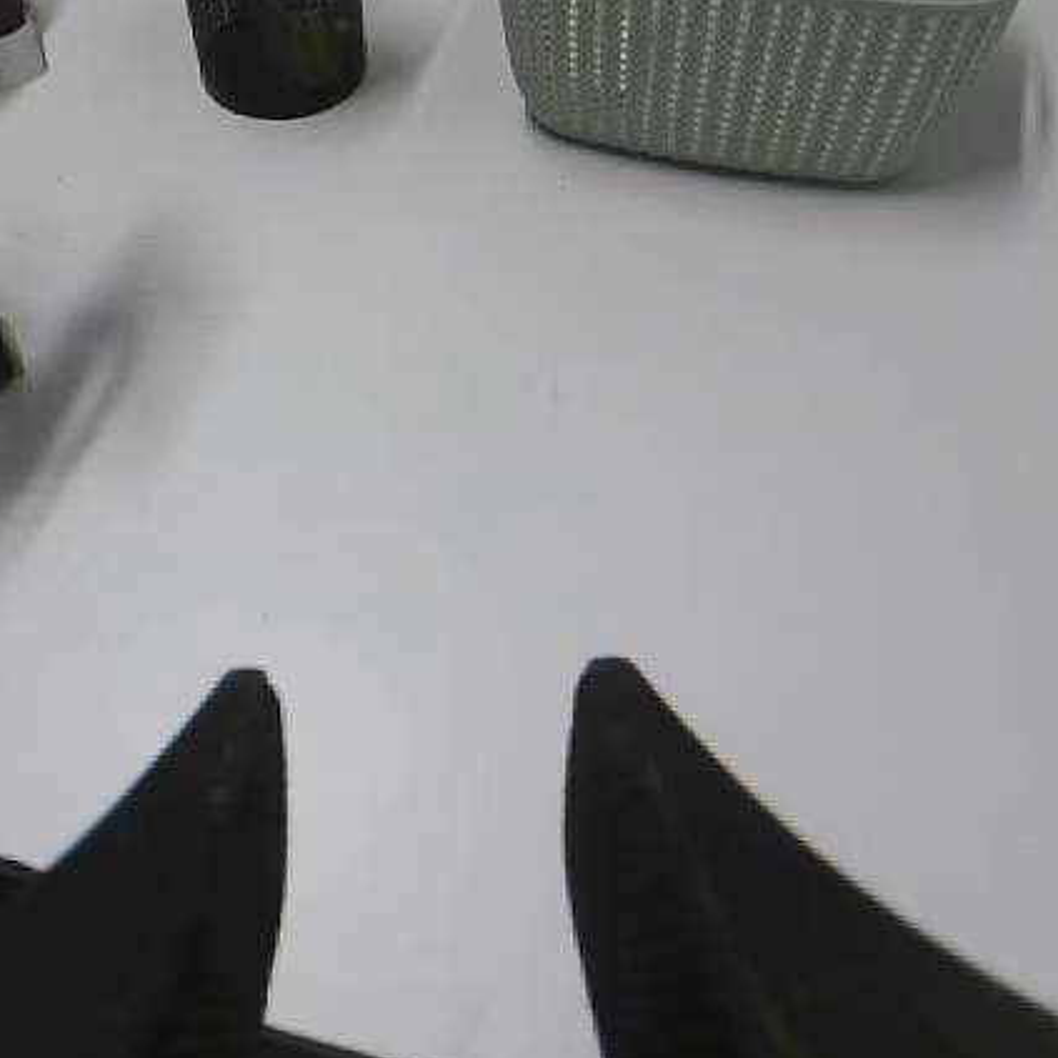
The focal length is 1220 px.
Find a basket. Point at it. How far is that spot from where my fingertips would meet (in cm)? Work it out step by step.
Where the fingertips would meet: pixel (431, 764), depth ~ 12.1 cm
Basket: pixel (766, 53), depth ~ 45.0 cm
Forward = object depth - fingertip depth = 45.0 - 12.1 = 32.9 cm
Right of the fingertips ~ 11.9 cm
Down from the fingertips ~ -19.1 cm
Total distance = sqrt(forward**2 + right**2 + down**2) = sqrt(32.9**2 + 11.9**2 + (-19.1)**2) = 39.9 cm
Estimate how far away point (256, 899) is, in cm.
10.3
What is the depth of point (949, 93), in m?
0.454
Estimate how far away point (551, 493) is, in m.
0.406
